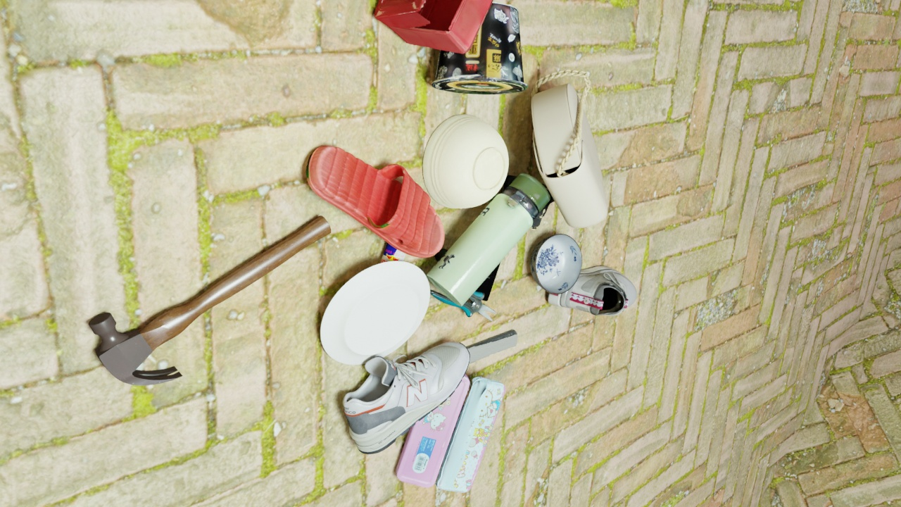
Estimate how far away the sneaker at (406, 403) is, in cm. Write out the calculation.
Edges: (351, 437), (464, 345)
True span across the line of sight ≈ 23.2 cm
Span in pixels = √((464 − 351)² + (437 − 345)²) = 146 px
Focal length ≈ 650 px
Depth = focal length × true span ÷ span in pixels = 650 × 23.2 ÷ 146 = 103.3 cm
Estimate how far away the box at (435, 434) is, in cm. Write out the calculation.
Edges: (477, 376), (438, 489)
True span across the line of sight ≈ 20.9 cm
Span in pixels = √((477 − 438)² + (489 − 376)²) = 120 px
Depth = focal length × true span ÷ span in pixels = 650 × 20.9 ÷ 120 = 113.2 cm
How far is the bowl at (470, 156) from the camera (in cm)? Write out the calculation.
Edges: (465, 114), (465, 208)
True span across the line of sight ≈ 14.8 cm
Span in pixels = 208 − 114 = 94 px
Depth = focal length × true span ÷ span in pixels = 650 × 14.8 ÷ 94 = 102.3 cm
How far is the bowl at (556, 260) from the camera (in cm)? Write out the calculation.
Edges: (557, 234), (557, 293)
True span across the line of sight ≈ 11.2 cm
Span in pixels = 293 − 234 = 59 px
Depth = focal length × true span ÷ span in pixels = 650 × 11.2 ÷ 59 = 123.4 cm
